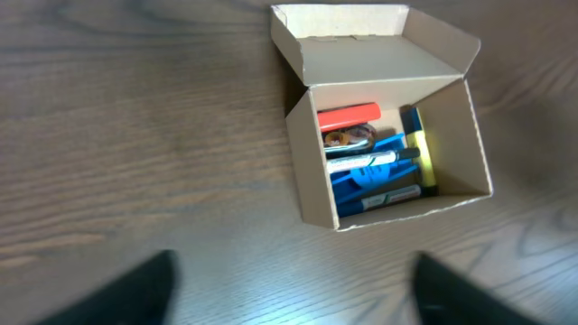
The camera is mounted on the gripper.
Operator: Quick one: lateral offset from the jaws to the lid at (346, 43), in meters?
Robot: 0.071 meters to the right
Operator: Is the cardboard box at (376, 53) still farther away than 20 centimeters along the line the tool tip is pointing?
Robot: yes
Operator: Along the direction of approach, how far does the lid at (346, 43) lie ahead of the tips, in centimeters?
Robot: 33.6 centimeters
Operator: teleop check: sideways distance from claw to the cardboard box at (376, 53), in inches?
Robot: 4.1 inches to the right
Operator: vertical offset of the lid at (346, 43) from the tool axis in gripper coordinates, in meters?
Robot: 0.044 meters up
